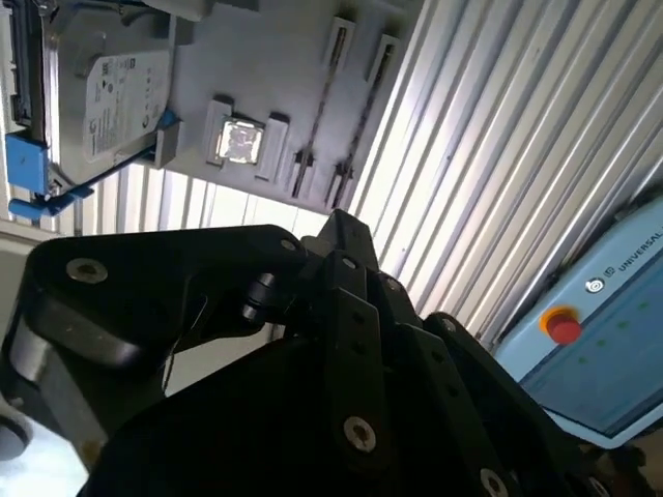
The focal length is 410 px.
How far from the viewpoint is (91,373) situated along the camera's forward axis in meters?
0.066

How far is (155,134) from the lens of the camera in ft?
1.065

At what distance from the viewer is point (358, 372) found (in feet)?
0.248

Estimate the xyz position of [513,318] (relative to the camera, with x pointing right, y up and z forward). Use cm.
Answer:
(20.0, -7.7, 44.7)

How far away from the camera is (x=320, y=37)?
0.309 m

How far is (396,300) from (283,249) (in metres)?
0.035

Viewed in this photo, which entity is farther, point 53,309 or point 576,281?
point 576,281

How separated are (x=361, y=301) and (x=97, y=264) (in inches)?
2.22

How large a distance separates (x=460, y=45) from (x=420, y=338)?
11.71 inches

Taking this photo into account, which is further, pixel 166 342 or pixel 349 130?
pixel 349 130

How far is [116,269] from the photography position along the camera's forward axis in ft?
0.251

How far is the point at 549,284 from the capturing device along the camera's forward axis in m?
0.424

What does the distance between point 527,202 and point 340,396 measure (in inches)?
14.51

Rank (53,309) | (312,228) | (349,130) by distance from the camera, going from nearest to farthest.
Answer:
(53,309) → (349,130) → (312,228)

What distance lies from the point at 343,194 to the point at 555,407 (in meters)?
0.367

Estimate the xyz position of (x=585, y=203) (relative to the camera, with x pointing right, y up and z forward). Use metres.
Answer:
(0.239, 0.042, 0.380)

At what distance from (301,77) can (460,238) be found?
0.690ft

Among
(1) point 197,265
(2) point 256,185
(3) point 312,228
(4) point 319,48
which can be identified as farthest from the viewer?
(3) point 312,228

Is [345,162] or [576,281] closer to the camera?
[345,162]

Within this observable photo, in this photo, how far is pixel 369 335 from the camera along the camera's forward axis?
0.088 metres

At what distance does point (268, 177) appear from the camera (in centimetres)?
35.8

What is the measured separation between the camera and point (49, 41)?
18.3cm

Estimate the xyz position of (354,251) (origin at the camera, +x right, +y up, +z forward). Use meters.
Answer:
(0.008, -0.001, 0.136)
